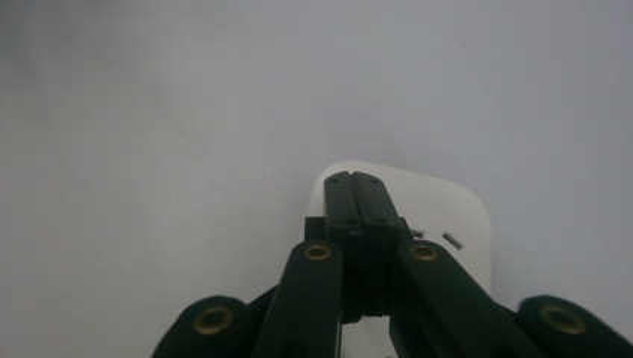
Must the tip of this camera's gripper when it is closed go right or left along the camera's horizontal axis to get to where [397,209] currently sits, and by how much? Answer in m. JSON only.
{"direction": "right", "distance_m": 0.020}

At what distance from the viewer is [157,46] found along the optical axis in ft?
0.592

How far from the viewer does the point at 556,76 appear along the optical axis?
19.2 cm

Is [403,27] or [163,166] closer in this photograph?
[163,166]

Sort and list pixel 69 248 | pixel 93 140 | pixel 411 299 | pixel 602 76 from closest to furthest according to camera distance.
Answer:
1. pixel 411 299
2. pixel 69 248
3. pixel 93 140
4. pixel 602 76

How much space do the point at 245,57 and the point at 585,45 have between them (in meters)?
0.213

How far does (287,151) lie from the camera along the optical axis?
15.9cm

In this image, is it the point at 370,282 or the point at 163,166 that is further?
the point at 163,166

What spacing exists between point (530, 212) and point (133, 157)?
0.191 metres

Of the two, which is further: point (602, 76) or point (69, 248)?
point (602, 76)

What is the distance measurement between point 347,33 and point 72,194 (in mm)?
166

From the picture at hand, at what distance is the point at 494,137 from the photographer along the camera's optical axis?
17.1 cm

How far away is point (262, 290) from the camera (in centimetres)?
13.2

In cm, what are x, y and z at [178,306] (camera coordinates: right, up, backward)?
(-5.4, -5.0, -12.7)

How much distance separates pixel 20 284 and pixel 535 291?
211mm

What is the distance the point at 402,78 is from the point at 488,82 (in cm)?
5.1

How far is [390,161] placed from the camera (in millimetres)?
161

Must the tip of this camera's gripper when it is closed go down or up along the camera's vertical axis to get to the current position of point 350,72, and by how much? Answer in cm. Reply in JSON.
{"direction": "up", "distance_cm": 6.6}

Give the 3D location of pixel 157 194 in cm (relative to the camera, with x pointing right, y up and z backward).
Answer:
(-7.1, -0.7, -14.5)

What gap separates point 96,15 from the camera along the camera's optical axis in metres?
0.187

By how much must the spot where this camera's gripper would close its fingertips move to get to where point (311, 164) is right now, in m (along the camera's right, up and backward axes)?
(-0.011, 0.013, -0.045)

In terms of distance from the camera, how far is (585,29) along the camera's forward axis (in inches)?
8.31

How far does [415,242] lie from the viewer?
73 millimetres

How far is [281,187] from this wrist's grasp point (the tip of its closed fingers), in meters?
0.046

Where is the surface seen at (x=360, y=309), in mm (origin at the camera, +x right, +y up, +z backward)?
(10, -30, -75)

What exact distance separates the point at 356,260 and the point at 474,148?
4.83 inches

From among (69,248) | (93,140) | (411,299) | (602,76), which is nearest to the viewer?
(411,299)
